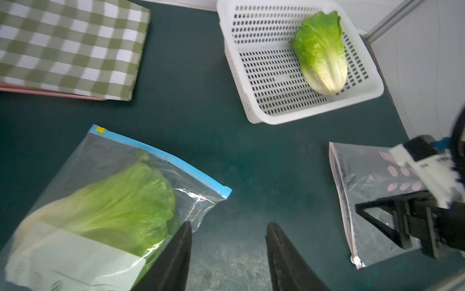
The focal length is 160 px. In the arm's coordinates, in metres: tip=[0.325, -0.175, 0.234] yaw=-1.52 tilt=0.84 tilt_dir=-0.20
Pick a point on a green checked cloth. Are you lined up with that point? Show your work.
Green checked cloth: pixel (71, 44)
Where the gripper would land if lowered vertically: (200, 213)
Offset right in the image: about -0.256 m
Offset up in the image: about 0.280 m
Image right, in the arm's axes = (cos(yaw), sin(yaw)) = (cos(-1.52), sin(-1.52)) = (0.051, -0.999)
Image up, in the arm's axes = (-sin(yaw), cos(yaw)) = (0.999, 0.051)
Move = offset right * image right + offset up * image up = -0.256 * (0.051, -0.999) + 0.280 * (0.999, 0.051) = (0.267, 0.270) m
Target = tip + move = (0.325, -0.175) + (0.267, 0.270) = (0.592, 0.095) m
Distance to move = sqrt(0.267^2 + 0.270^2) = 0.380 m
Lined up (within 0.02 m)? 0.380 >= 0.02, so no
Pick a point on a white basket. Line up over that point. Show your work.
White basket: pixel (260, 24)
Where the gripper would land if lowered vertically: (200, 213)
Offset right in the image: about 0.118 m
Offset up in the image: about 0.389 m
Image right, in the arm's axes = (cos(yaw), sin(yaw)) = (cos(-1.52), sin(-1.52)) = (0.051, -0.999)
Image up, in the arm's axes = (-sin(yaw), cos(yaw)) = (0.999, 0.051)
Move = offset right * image right + offset up * image up = 0.118 * (0.051, -0.999) + 0.389 * (0.999, 0.051) = (0.395, -0.098) m
Target = tip + move = (0.325, -0.175) + (0.395, -0.098) = (0.720, -0.273) m
Distance to move = sqrt(0.395^2 + (-0.098)^2) = 0.407 m
Lined up to begin with (within 0.02 m)? 0.407 >= 0.02, so no
